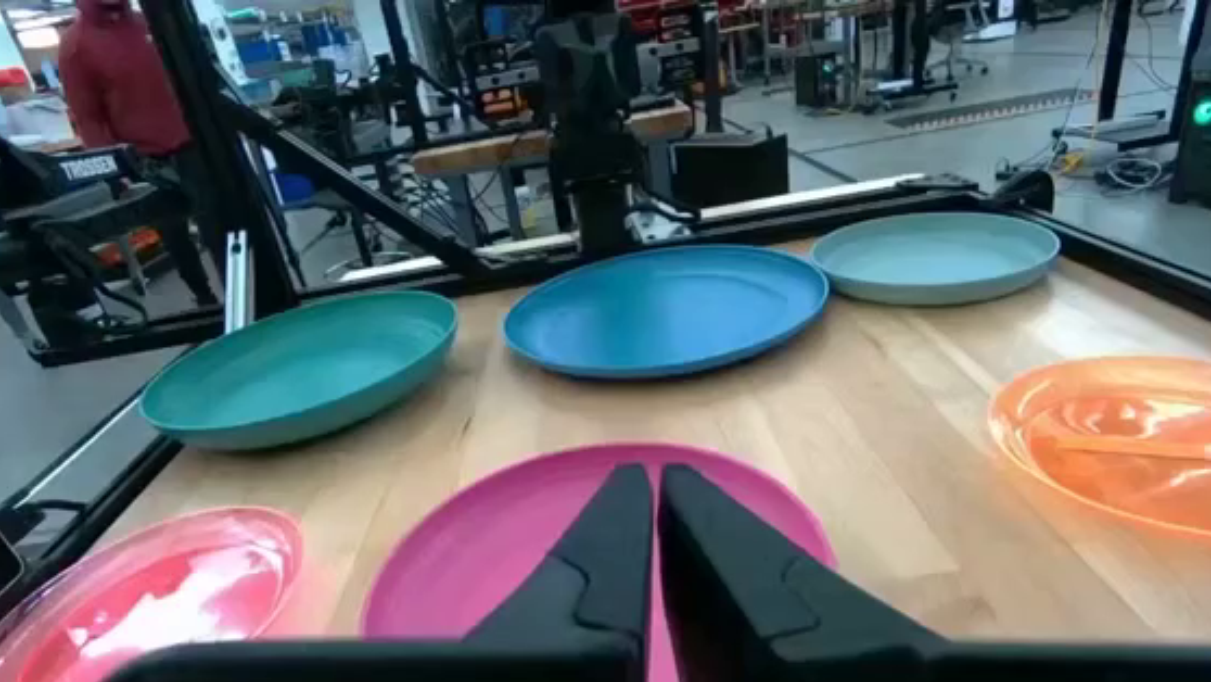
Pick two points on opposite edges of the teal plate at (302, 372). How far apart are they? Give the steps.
True span: about 23.4 cm
Edge pixels: (152, 424), (457, 322)
Apparent span = sqrt((457 - 152)^2 + (424 - 322)^2) = 322 px
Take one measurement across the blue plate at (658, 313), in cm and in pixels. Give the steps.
True span: about 25.3 cm
Edge pixels: (504, 330), (825, 295)
Apparent span = sqrt((825 - 504)^2 + (330 - 295)^2) = 323 px
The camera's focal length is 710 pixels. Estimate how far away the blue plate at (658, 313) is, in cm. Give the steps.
Depth = focal length * true span / apparent span = 710 * 25.3 / 323 = 55.6 cm
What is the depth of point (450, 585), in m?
0.325
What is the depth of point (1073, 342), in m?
0.437
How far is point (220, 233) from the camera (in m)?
0.704
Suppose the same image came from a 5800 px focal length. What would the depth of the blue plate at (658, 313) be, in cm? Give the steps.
Depth = focal length * true span / apparent span = 5800 * 25.3 / 323 = 454.3 cm
